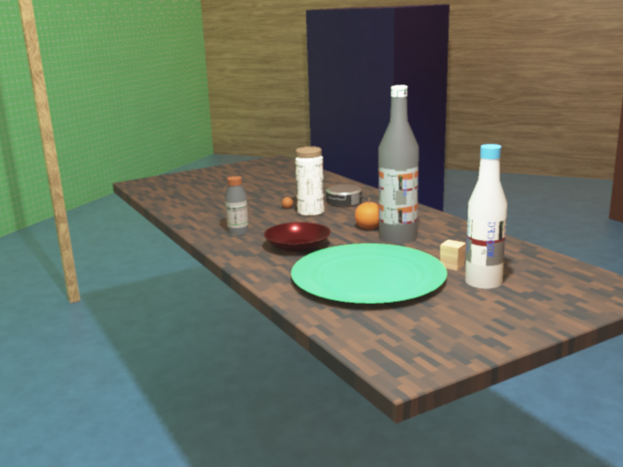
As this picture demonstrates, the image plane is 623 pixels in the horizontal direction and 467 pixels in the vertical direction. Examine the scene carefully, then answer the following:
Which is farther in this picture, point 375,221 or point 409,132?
point 375,221

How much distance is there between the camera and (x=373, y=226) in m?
1.400

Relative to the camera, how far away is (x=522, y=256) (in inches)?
49.14

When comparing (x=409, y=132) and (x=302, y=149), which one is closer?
(x=409, y=132)

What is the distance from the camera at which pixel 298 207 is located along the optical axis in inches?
59.95

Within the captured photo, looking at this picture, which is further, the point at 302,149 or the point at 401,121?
the point at 302,149

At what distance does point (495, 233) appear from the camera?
108.7 centimetres

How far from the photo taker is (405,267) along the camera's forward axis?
47.42 inches

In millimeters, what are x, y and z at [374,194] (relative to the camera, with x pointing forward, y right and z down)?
(1673, 155, -98)

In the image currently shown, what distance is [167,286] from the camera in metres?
2.778

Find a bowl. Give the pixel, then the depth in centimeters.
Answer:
[297, 235], 137.4 centimeters

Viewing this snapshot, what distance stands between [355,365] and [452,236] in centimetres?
54.2

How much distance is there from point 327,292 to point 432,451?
830 mm

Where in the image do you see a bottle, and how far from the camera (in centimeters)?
(398, 175), 128.6 centimeters

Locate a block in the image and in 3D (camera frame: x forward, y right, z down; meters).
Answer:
[452, 255], at (1.190, 0.248, 0.038)

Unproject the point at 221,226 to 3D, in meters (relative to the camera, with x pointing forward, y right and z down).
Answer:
(1.474, -0.200, -0.015)

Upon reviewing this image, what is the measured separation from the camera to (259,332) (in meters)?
2.369

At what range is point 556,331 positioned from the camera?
0.972 metres

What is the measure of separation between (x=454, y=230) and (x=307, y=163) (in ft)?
1.135

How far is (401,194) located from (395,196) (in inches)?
0.53
